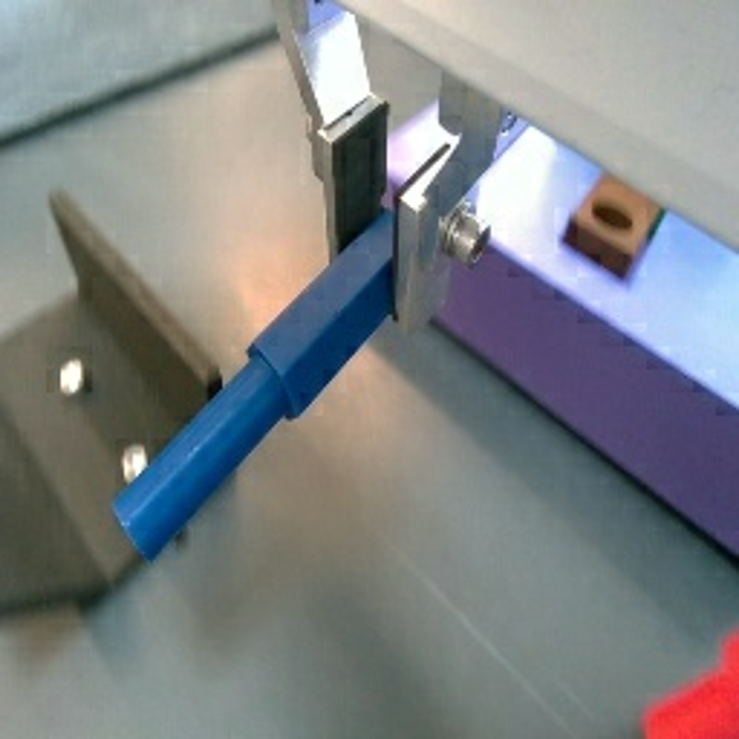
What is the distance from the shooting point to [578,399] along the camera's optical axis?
0.21 meters

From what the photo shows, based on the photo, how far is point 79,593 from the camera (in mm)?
152

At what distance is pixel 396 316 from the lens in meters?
0.14

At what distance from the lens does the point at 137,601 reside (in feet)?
0.54

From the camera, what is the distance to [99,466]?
18.3 centimetres

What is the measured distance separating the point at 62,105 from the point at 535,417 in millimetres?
360

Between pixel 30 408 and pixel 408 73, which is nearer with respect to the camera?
pixel 30 408

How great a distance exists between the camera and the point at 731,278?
0.671 feet

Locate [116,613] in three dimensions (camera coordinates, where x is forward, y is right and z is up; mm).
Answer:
(162, -89, -67)

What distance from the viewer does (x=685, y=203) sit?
0.198ft

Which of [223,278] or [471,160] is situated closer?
[471,160]

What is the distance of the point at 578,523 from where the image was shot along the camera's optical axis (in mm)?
196

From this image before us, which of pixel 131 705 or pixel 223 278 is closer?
pixel 131 705

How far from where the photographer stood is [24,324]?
0.718 feet

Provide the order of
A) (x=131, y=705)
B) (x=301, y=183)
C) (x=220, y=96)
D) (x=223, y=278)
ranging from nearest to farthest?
(x=131, y=705)
(x=223, y=278)
(x=301, y=183)
(x=220, y=96)

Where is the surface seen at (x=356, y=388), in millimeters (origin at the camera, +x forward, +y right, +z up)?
(225, -2, -7)

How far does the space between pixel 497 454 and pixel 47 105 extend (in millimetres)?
354

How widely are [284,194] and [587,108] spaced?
26.3cm

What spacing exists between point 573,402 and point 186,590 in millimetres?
178

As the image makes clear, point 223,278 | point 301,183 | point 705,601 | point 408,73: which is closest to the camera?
point 705,601

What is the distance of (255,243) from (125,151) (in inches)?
4.95

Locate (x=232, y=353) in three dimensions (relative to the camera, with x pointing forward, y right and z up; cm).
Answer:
(22.9, -6.6, 0.6)

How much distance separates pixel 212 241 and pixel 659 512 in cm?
26.1
